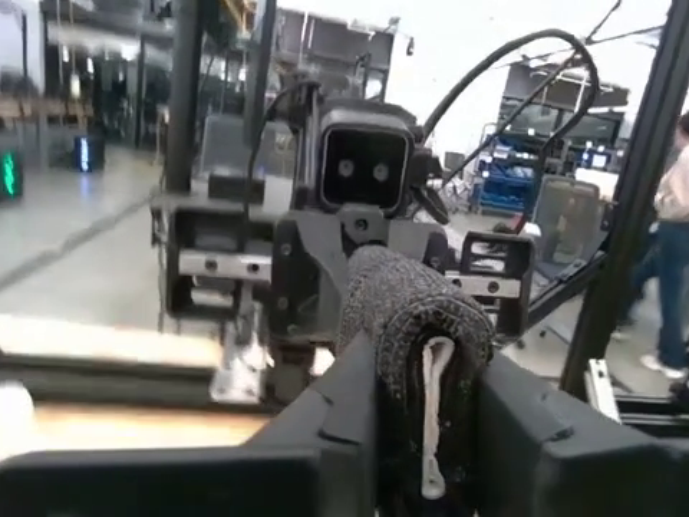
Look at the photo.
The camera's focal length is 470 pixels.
Let me know the depth of the point at (395, 68). Reply in plain English.
Answer:
I'd estimate 472 cm.
ok so the point at (447, 410) and the point at (392, 50), which one is further away from the camera in this shot
Reply in plain English.
Answer:
the point at (392, 50)
Given the point at (395, 236) and the point at (15, 297), return the one closer to the camera. Reply in plain English.
Answer:
It looks like the point at (395, 236) is nearer.
what depth is the point at (596, 336) at
Reply in plain English.
Answer:
Close to 55 cm.
